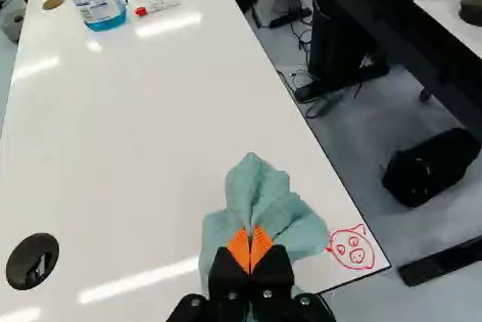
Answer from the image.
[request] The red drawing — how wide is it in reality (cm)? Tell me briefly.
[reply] About 5.2 centimeters, judging by the image.
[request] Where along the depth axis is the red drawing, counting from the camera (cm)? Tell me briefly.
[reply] It's 33.4 centimeters away.
